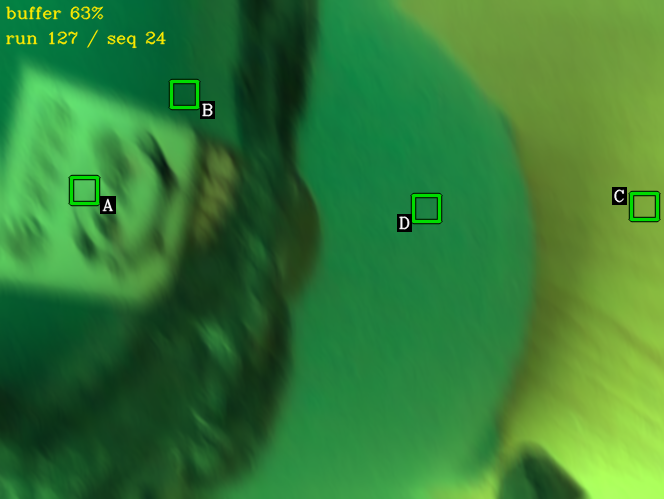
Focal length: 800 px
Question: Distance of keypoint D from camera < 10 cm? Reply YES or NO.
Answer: NO

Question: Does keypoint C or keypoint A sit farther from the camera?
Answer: Keypoint C

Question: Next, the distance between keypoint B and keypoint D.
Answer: About 7.7 cm

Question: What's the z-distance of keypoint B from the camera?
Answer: About 13.9 cm

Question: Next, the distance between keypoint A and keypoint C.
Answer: About 20.2 cm

